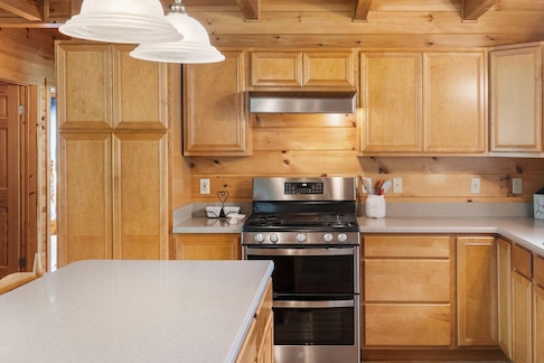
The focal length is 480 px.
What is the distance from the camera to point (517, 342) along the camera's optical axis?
9.07ft

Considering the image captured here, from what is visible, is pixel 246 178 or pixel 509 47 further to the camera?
pixel 246 178

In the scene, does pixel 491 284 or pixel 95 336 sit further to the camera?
pixel 491 284

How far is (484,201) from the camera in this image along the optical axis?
3.54 metres

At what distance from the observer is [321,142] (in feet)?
11.9

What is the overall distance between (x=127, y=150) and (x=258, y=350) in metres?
1.91

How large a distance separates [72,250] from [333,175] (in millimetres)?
1874

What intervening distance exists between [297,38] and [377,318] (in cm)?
207

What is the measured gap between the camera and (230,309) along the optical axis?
1461 millimetres

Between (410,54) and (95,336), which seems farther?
(410,54)

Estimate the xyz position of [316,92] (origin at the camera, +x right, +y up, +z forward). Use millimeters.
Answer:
(302, 606, 3251)

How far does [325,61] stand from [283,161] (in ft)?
2.70

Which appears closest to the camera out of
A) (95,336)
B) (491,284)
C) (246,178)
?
(95,336)

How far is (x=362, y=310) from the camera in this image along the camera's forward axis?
3135 millimetres

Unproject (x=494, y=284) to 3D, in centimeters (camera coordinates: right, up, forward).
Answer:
(143, -66, 304)

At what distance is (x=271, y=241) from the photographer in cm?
307

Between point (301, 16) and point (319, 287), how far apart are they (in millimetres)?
1958

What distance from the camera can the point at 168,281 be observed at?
5.87 ft

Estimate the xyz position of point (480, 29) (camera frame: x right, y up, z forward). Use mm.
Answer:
(1548, 1125, 3454)

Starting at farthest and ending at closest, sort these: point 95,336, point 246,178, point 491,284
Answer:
point 246,178, point 491,284, point 95,336

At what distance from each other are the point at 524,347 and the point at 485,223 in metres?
0.83

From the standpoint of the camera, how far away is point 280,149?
12.0 feet

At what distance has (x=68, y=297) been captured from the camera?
1.63 meters
